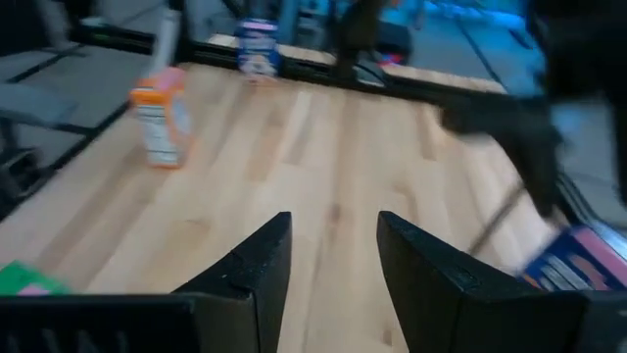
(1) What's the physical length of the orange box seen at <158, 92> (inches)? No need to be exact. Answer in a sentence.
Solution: The length of the orange box seen at <158, 92> is about 5in.
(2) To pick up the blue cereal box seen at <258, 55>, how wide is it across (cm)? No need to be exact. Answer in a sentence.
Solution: The span of the blue cereal box seen at <258, 55> from edge to edge is 8cm.
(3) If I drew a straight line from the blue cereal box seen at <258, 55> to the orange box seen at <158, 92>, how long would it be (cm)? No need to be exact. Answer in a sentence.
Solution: The Euclidean distance from the blue cereal box seen at <258, 55> to the orange box seen at <158, 92> measures 29cm.
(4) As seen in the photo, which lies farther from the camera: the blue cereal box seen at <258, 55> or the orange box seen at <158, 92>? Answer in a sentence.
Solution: Of the blue cereal box seen at <258, 55> and the orange box seen at <158, 92>, the one farther from the camera is the blue cereal box.
